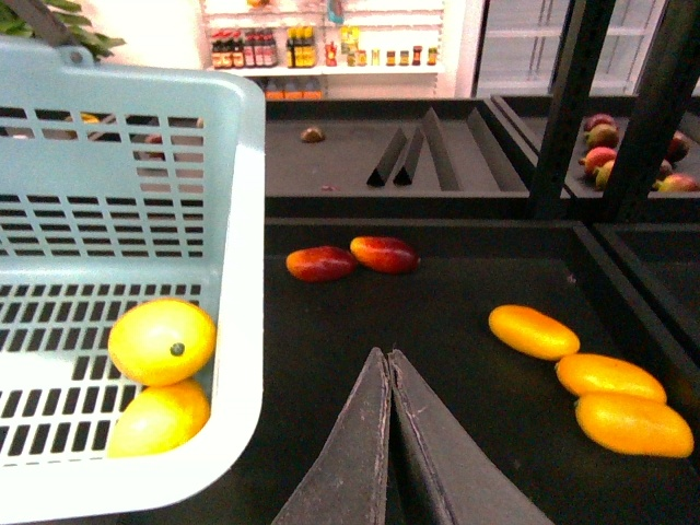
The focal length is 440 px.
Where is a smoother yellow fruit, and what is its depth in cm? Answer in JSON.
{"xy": [531, 333], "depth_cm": 59.7}
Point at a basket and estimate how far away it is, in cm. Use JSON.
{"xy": [117, 221], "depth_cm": 38.1}
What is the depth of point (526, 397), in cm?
56.5
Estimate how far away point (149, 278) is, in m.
0.42
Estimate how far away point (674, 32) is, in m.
0.64
